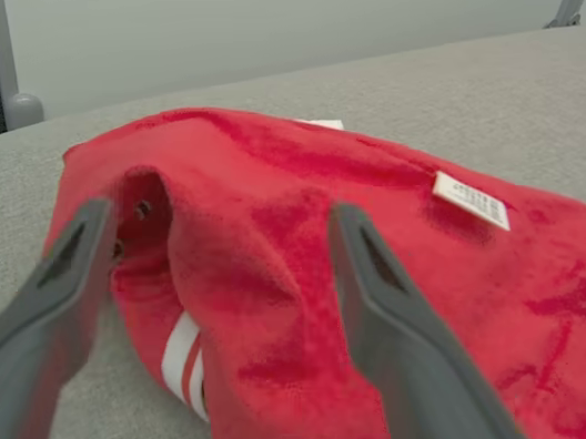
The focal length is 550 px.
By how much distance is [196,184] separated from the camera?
155 millimetres

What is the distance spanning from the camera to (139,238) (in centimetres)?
18.6

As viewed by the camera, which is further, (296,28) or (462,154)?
(296,28)

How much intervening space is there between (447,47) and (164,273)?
46.6 cm

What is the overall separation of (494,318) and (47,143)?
0.923 feet

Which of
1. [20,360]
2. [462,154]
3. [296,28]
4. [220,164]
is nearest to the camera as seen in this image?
[20,360]

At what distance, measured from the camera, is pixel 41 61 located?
1.920 feet

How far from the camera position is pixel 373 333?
0.272ft

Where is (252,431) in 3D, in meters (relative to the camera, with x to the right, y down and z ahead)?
(-0.012, 0.058, 0.152)

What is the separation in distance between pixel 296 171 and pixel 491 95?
284 mm

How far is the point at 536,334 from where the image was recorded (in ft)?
0.622

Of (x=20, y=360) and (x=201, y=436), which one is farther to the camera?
(x=201, y=436)

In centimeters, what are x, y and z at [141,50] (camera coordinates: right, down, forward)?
(-19.0, -21.3, 65.2)

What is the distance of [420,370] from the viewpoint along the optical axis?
0.072 meters

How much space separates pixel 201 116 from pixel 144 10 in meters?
0.481

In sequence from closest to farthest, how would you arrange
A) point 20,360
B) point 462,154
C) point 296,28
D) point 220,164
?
point 20,360
point 220,164
point 462,154
point 296,28

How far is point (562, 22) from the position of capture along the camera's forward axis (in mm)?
1189

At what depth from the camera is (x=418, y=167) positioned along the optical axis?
0.208 m

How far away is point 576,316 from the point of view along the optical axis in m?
0.201

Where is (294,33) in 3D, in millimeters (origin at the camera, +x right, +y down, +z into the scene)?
(1, -271, 780)

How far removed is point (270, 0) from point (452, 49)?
28.4 cm

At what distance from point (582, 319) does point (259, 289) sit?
0.118 m

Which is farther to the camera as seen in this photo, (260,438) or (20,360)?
(260,438)
